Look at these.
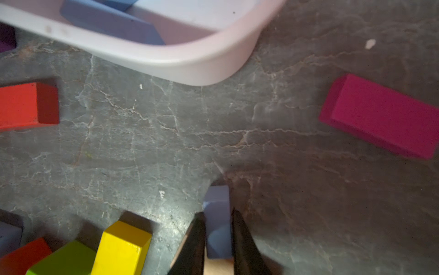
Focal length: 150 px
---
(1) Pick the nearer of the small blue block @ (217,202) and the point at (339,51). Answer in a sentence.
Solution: In the depth comparison of the small blue block @ (217,202) and the point at (339,51), the closer one is the small blue block @ (217,202).
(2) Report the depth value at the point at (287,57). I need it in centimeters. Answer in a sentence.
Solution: In this image, the depth of the point at (287,57) is roughly 11.3 cm.
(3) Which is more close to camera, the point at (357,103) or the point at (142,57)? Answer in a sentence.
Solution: Out of the point at (357,103) and the point at (142,57), closest to the camera is the point at (142,57).
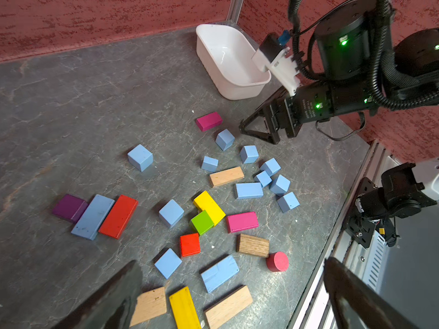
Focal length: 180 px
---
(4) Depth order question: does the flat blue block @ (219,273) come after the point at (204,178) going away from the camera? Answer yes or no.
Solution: no
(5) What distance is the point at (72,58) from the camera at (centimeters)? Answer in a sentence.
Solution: The point at (72,58) appears at a camera distance of 45.1 cm.
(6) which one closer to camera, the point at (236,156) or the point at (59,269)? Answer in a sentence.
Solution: Checking the point at (236,156) against the point at (59,269), the one with less depth is the point at (59,269).
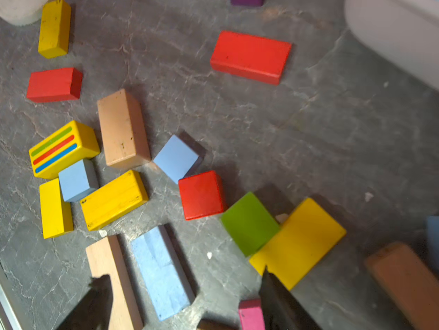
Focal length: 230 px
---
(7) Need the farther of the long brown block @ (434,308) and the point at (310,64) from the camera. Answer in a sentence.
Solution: In this photo, of the long brown block @ (434,308) and the point at (310,64), the more distant one is the point at (310,64).
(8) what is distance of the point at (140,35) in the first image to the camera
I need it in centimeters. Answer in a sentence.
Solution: Looking through the camera, the point at (140,35) in the first image is about 9.2 cm away.
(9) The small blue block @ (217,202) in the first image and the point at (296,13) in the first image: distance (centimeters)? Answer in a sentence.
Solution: The 3D distance between the small blue block @ (217,202) in the first image and the point at (296,13) in the first image comes to 13.6 cm.
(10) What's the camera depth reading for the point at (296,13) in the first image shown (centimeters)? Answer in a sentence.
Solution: The camera sees the point at (296,13) in the first image shown at a depth of 11.4 cm.
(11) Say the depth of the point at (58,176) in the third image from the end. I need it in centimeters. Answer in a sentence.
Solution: Seen from the camera, the point at (58,176) in the third image from the end lies at a depth of 12.6 cm.
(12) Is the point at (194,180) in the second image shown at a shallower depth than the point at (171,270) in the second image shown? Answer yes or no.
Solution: no
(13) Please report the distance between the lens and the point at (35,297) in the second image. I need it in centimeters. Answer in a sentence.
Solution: The point at (35,297) in the second image sits 25.6 cm from the camera.
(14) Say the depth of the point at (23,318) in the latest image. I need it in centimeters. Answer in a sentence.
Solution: The range from the camera to the point at (23,318) in the latest image is 20.7 cm.
